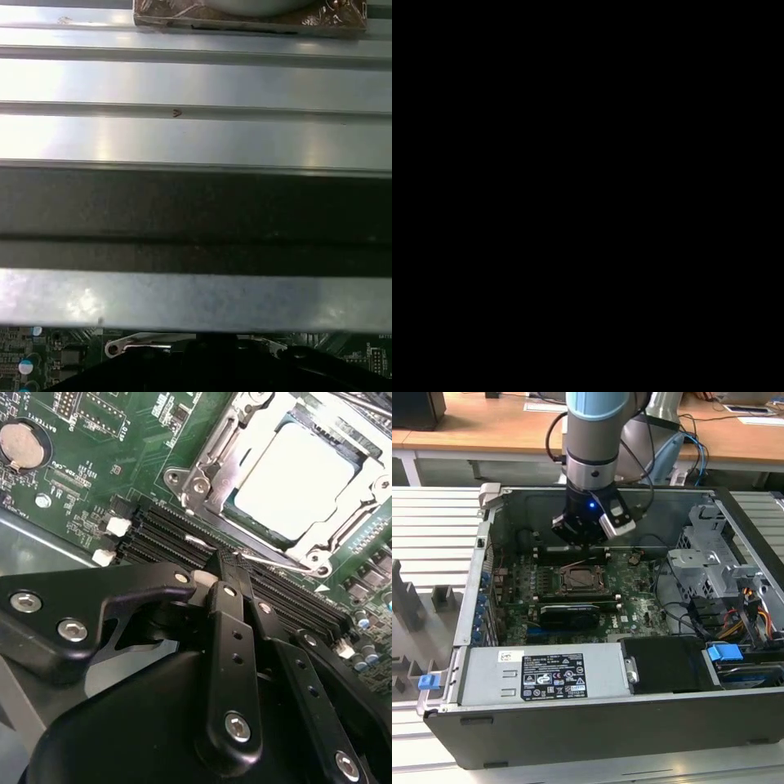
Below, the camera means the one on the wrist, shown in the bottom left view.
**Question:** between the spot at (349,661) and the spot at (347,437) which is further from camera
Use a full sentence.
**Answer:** Depth comparison of the spot at (349,661) and the spot at (347,437): the farther is the spot at (349,661).

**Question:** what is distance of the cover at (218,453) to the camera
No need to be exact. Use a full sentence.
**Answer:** The depth of the cover at (218,453) is 14 centimetres.

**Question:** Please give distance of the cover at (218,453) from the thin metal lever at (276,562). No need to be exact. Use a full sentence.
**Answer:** The cover at (218,453) and the thin metal lever at (276,562) are 7 centimetres apart.

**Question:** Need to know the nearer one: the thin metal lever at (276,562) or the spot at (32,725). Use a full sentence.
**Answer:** Between the thin metal lever at (276,562) and the spot at (32,725), the one closer to the camera is the spot at (32,725).

